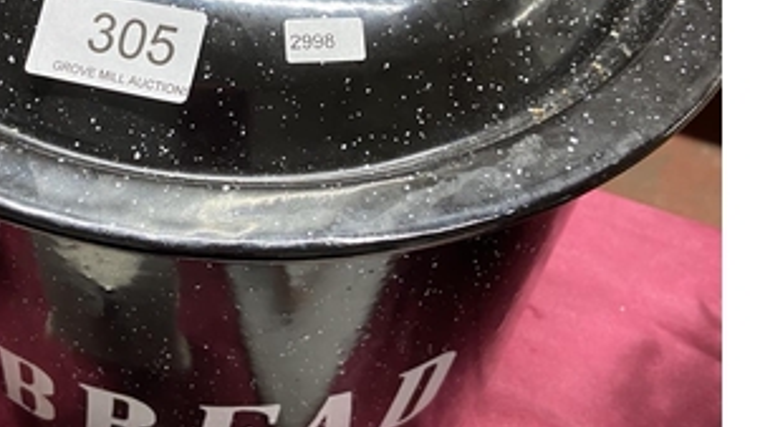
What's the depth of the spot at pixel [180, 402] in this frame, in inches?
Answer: Looks like 25.3 inches.
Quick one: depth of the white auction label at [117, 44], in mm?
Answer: It's about 568 millimeters away.
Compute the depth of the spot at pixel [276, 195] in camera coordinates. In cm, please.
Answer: The spot at pixel [276, 195] sits about 54.2 centimeters away.
